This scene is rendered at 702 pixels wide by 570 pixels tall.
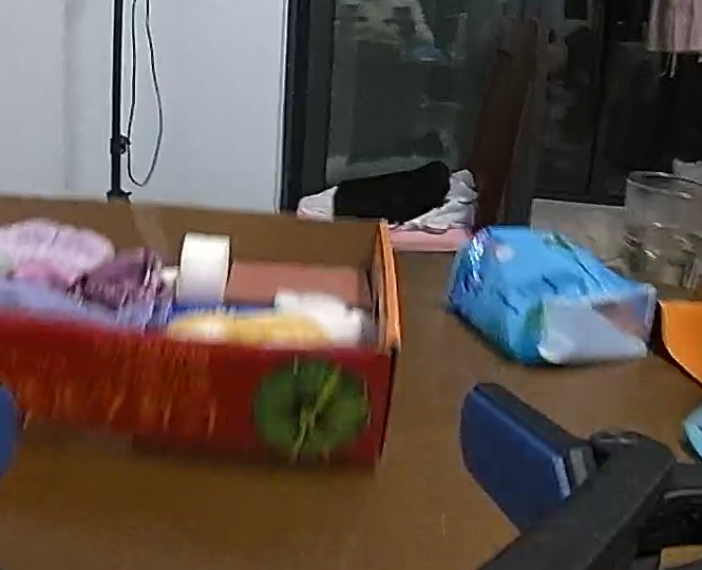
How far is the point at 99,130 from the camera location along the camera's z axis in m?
1.954

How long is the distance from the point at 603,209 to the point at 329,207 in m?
2.016

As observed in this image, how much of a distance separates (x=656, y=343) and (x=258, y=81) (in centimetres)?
152.1

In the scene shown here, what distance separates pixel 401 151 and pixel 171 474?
184.5 centimetres

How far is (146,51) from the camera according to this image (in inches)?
73.05

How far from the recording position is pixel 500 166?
1613mm

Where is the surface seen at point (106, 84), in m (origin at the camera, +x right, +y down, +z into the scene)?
(-0.629, -0.515, 1.916)

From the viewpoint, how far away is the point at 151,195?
1998mm

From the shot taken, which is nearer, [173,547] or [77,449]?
[173,547]

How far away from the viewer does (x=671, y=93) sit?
3253 millimetres

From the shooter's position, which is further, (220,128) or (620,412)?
(220,128)

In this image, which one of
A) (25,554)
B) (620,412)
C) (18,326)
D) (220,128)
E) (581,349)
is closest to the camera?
(25,554)

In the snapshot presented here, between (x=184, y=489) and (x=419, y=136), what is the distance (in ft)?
6.080

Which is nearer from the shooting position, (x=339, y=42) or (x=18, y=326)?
(x=18, y=326)

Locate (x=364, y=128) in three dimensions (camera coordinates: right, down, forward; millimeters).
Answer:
(41, -422, 2106)

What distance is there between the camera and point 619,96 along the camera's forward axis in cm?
328.6

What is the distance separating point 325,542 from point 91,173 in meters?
1.844

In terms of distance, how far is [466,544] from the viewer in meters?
0.337

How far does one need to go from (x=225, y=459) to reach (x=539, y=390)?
21.0 cm

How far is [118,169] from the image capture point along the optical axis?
1.821 meters

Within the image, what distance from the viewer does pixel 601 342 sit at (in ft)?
1.712

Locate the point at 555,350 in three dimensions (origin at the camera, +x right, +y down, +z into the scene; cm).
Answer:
(13.7, 4.5, 51.3)

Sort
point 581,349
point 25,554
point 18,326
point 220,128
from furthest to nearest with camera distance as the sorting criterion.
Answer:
point 220,128
point 581,349
point 18,326
point 25,554
